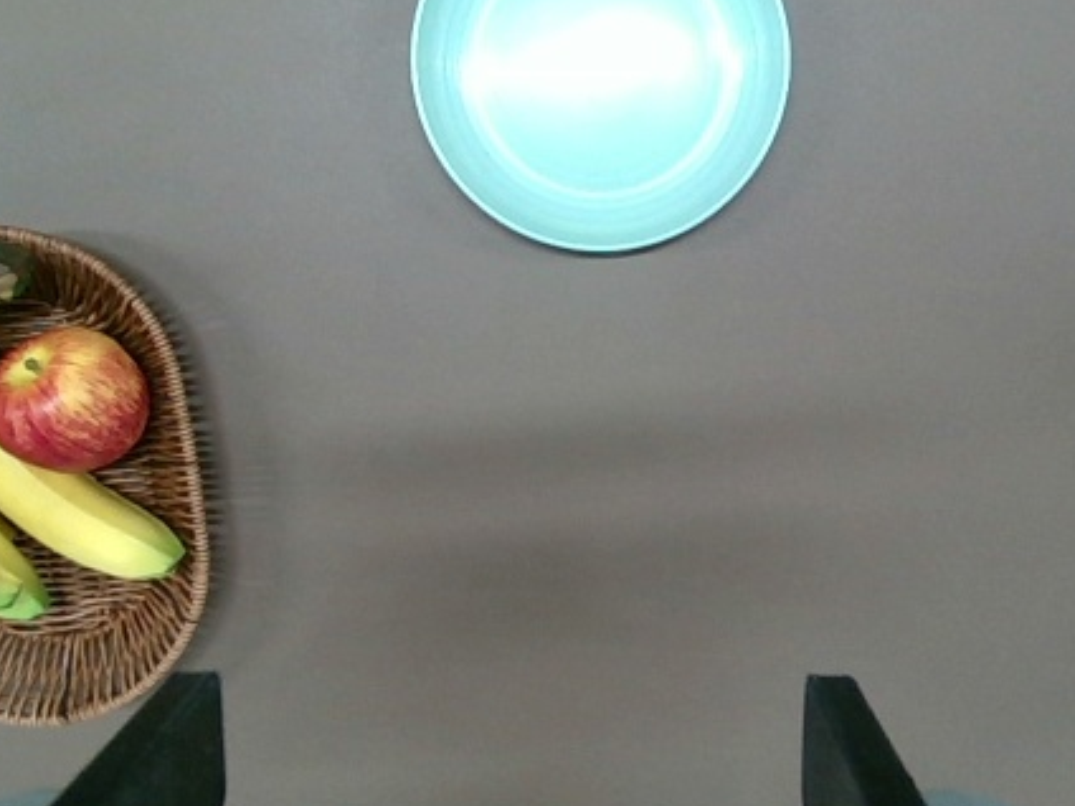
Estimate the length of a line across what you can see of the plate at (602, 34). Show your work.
Real size ≈ 19.7 cm
Edges: (411, 59), (789, 59)
Size in the image = 789 − 411 = 378 px
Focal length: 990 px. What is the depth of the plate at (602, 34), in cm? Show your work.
Depth = focal length × real size ÷ size in the image = 990 × 19.7 ÷ 378 = 51.6 cm
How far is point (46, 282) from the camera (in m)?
0.524
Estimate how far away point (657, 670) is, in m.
0.572
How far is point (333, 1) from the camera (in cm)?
52.7
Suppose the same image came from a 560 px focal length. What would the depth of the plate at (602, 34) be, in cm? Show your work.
Depth = focal length × real size ÷ size in the image = 560 × 19.7 ÷ 378 = 29.2 cm
